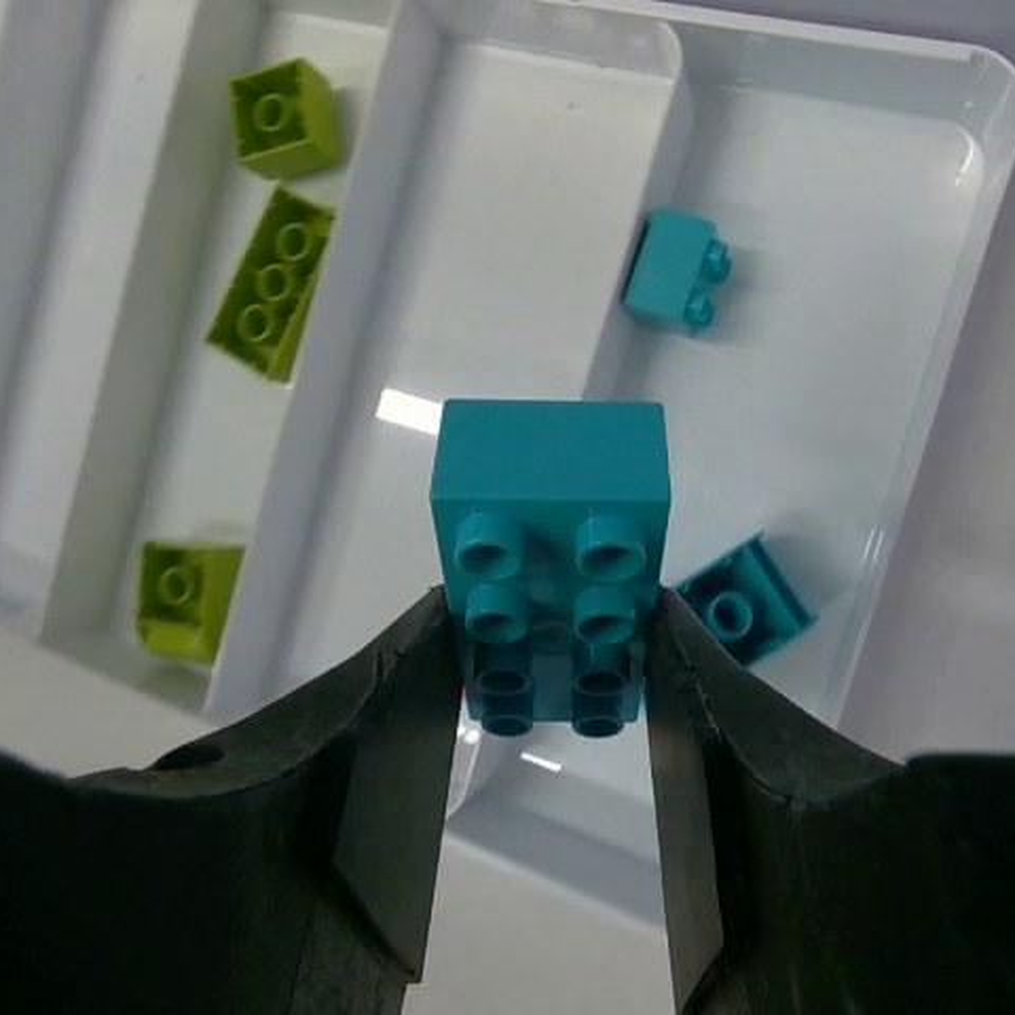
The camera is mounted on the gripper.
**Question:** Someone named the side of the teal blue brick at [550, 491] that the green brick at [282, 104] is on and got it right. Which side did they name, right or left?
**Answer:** left

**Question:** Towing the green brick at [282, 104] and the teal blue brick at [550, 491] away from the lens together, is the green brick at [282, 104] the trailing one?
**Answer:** no

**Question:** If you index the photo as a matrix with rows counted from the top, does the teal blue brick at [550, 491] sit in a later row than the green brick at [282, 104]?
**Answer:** yes

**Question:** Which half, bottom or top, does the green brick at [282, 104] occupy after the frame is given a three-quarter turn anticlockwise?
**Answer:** top

